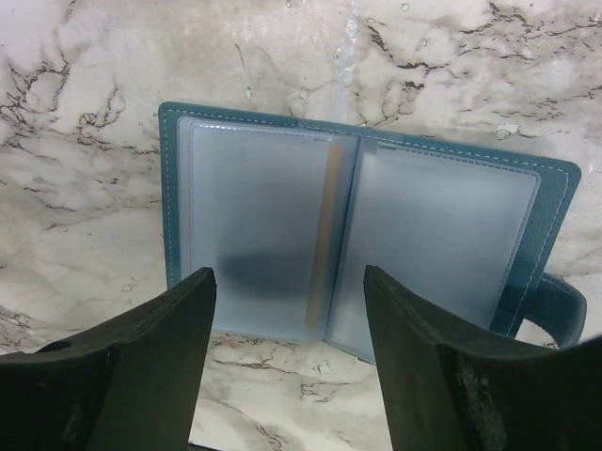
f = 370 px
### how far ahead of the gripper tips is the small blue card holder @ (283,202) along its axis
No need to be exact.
2 cm.

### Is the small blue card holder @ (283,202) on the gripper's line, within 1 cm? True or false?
False.

